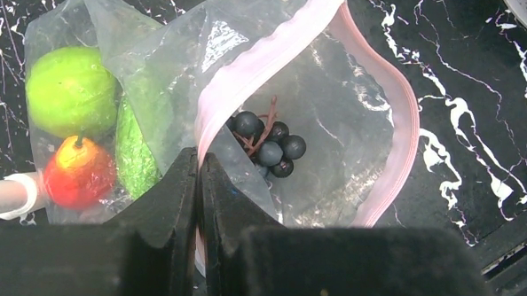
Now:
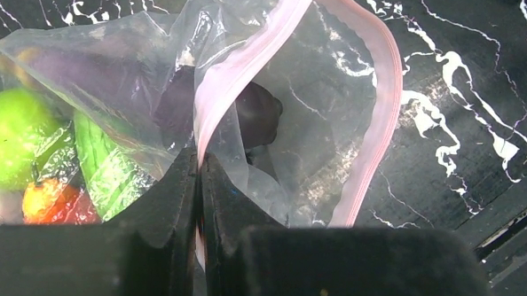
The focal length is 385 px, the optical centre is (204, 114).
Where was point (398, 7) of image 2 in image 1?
[416, 54]
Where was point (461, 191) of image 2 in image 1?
[460, 224]
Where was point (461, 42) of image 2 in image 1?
[468, 90]
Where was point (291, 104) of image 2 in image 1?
[314, 129]
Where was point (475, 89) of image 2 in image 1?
[477, 133]
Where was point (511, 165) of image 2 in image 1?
[505, 204]
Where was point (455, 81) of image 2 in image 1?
[461, 124]
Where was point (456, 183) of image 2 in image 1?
[456, 215]
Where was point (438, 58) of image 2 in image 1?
[447, 102]
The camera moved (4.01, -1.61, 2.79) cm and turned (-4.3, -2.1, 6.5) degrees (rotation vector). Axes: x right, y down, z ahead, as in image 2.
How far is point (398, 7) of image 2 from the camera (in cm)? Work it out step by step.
Match in image 1: (416, 54)
Lens distortion: small
Without the rotation = (416, 54) rotated by (4.3, 2.1, -6.5) degrees = (428, -3)
Parallax in x = 428 - 398 = 30 px
Pixels from centre = 428 - 204 = 224 px
Depth = (focal length * move right - pixels from centre * move ahead) / parallax = (385 * 4.01 - 224 * 2.79) / 30 = (1543.85 - 624.96) / 30 = 918.89 / 30 = 30.6 cm
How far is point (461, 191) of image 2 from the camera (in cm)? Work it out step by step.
Match in image 1: (460, 224)
Lens distortion: small
Without the rotation = (460, 224) rotated by (4.3, 2.1, -6.5) degrees = (486, 165)
Parallax in y = 165 - 191 = -26 px
Pixels from centre = 165 - 114 = 51 px
Depth = (focal length * move down - pixels from centre * move ahead) / parallax = (385 * (-1.61) - 51 * 2.79) / (-26) = (-619.85 - 142.29) / (-26) = -762.14 / (-26) = 29.3 cm
